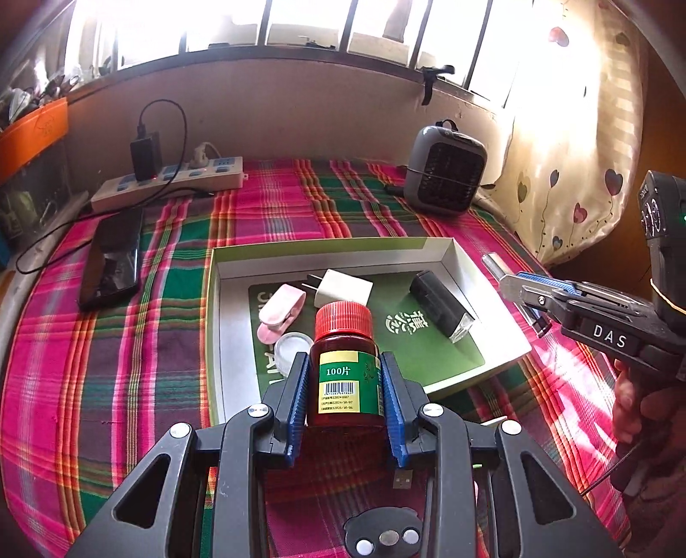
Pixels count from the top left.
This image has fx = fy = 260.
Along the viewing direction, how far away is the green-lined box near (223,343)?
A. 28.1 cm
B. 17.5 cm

B. 17.5 cm

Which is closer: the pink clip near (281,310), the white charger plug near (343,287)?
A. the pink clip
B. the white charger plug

A. the pink clip

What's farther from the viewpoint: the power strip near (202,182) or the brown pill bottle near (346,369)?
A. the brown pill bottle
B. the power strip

B. the power strip

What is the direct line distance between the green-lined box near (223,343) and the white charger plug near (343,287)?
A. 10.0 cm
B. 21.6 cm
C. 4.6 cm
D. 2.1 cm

A. 10.0 cm

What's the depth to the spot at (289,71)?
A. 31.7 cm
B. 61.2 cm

A. 31.7 cm

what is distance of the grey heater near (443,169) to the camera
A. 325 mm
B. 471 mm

A. 325 mm

